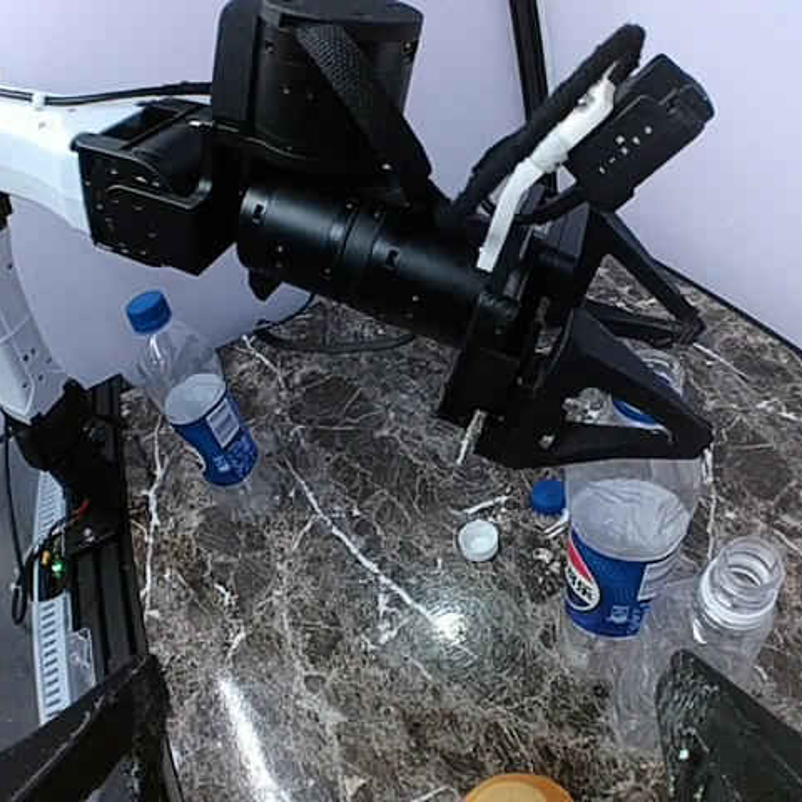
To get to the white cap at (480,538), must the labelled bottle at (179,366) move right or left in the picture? right
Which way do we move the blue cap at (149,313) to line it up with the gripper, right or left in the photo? right
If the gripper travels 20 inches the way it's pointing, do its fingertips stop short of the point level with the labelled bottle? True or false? false
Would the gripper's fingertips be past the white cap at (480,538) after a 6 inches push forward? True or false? false
